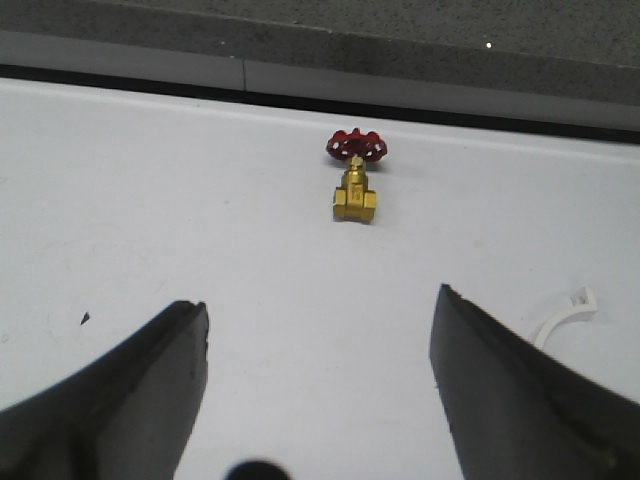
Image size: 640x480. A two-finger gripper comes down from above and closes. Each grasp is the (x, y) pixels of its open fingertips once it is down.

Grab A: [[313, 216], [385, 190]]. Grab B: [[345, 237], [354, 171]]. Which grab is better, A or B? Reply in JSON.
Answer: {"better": "A", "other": "finger_hits_object"}

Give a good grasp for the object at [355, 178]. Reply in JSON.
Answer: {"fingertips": [[317, 183], [383, 184]]}

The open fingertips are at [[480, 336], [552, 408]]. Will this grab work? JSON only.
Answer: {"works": false, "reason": "misses"}

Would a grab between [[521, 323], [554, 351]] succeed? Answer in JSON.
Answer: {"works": true}

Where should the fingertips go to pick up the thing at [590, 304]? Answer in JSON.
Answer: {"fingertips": [[540, 303], [576, 339]]}

